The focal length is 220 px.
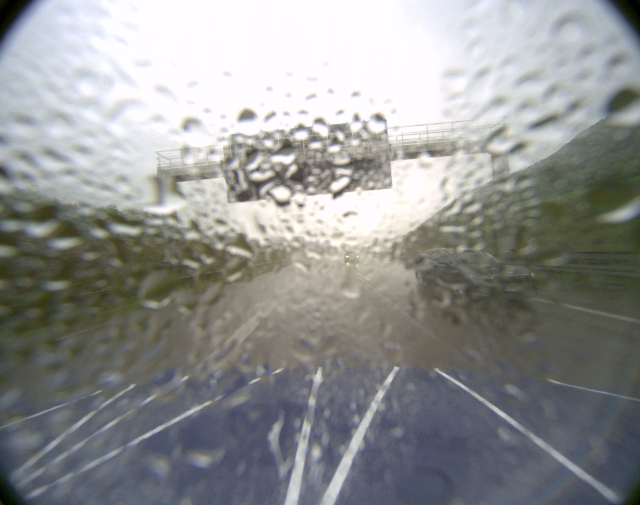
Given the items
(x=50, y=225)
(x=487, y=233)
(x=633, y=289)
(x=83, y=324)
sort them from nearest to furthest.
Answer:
1. (x=83, y=324)
2. (x=633, y=289)
3. (x=50, y=225)
4. (x=487, y=233)

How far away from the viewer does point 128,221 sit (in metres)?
17.0

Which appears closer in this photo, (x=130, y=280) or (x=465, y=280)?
(x=465, y=280)

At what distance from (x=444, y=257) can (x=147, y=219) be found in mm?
22632

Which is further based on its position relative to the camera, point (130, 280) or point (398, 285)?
point (130, 280)

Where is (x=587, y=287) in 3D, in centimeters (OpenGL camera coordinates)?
(1023, -123, -864)

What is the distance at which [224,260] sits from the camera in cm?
2342

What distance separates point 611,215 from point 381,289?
44681 mm

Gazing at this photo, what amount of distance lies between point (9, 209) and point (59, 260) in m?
4.87

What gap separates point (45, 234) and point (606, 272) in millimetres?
24199

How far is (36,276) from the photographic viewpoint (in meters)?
8.29

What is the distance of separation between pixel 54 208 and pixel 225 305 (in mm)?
14163

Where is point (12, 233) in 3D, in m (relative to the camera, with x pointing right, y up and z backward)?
(-13.52, 0.93, -9.83)

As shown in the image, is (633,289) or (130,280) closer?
(633,289)

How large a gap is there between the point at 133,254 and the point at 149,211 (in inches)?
301

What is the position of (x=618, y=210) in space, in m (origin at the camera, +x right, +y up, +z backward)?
(42.05, 6.29, -31.75)

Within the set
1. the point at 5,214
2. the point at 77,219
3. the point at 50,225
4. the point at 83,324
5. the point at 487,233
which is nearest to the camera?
the point at 83,324

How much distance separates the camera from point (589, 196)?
134 ft

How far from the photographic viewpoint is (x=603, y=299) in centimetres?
827

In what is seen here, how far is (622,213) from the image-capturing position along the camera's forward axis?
30937mm

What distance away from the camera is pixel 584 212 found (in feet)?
123

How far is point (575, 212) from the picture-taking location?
39.0 metres

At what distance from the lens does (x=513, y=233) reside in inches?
523
